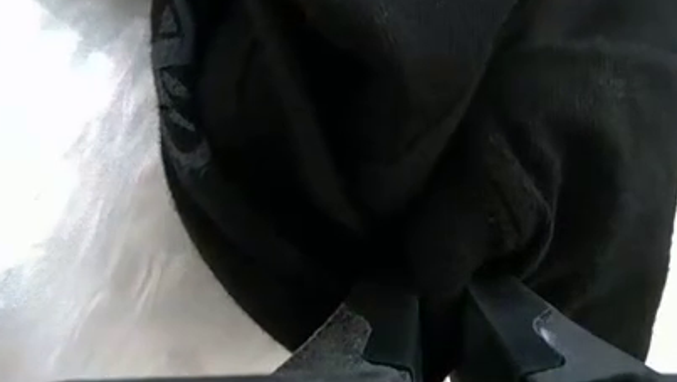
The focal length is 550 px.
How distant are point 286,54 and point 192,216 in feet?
0.120

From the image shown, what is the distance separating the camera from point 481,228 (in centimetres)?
9.3

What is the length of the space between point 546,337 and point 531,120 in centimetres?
4.9

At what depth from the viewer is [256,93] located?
0.331 feet

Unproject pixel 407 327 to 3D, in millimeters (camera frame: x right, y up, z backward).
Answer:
(9, -17, -69)

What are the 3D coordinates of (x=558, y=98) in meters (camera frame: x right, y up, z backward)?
(0.043, 0.018, -0.102)

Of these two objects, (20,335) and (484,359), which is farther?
(20,335)

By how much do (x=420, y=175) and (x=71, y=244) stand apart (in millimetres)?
68

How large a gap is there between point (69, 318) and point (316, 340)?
65 millimetres

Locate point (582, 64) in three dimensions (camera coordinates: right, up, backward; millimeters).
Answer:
(49, 26, -106)

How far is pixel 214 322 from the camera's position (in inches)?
4.74

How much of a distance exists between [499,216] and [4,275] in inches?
3.58

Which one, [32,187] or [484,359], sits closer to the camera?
[484,359]

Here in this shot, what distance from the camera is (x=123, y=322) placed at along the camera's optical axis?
11.3 cm

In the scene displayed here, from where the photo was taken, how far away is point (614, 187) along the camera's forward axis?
0.109 m

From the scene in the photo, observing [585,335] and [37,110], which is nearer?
[585,335]

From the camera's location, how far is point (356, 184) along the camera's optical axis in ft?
0.326

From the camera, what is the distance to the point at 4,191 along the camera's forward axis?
104mm

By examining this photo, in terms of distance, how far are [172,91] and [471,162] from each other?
0.184 feet

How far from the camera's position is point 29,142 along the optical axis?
4.15 inches

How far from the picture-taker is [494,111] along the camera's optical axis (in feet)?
0.326
